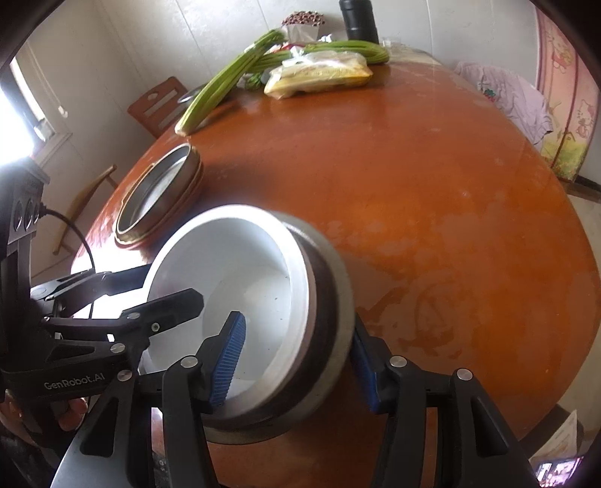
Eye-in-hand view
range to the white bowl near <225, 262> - 14.3 centimeters.
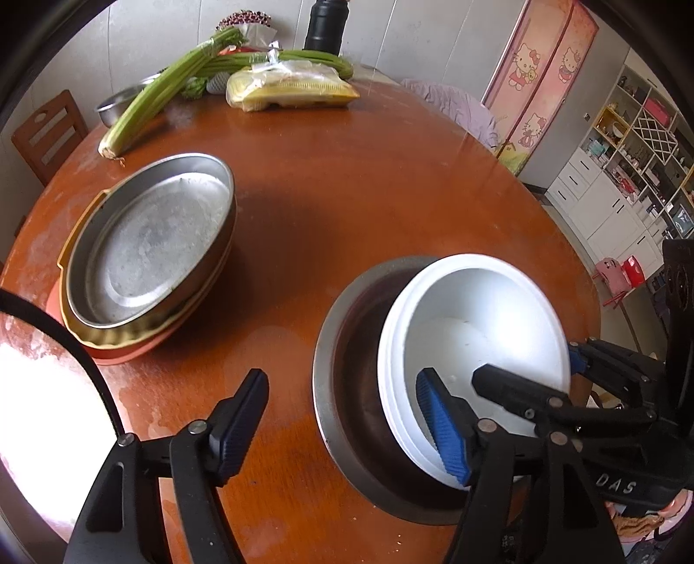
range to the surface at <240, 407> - 8.4 centimeters.
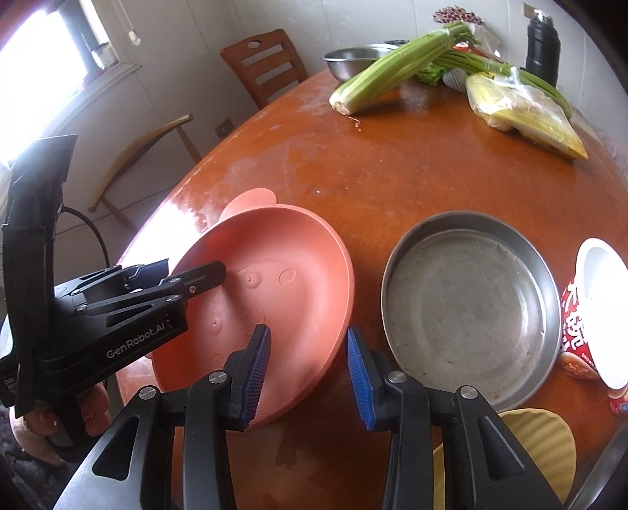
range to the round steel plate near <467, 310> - 13.4 centimeters.
